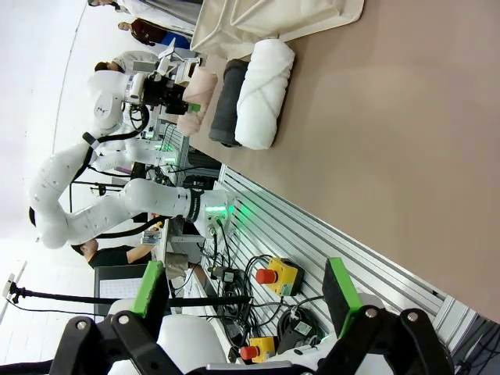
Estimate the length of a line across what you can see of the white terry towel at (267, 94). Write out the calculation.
Actual size: about 8.3 cm
Edges: (241, 88), (283, 98)
Size in the image = sqrt((283 - 241)^2 + (98 - 88)^2) = 43 px
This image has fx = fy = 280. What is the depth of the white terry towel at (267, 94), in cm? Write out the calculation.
Distance = focal length * actual size / size in the image = 280 * 8.3 / 43 = 54.0 cm
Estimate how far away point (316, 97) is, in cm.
45.5
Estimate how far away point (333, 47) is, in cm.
41.9
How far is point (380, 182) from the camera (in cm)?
32.8
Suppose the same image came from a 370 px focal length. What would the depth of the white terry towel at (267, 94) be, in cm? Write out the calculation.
Distance = focal length * actual size / size in the image = 370 * 8.3 / 43 = 71.4 cm
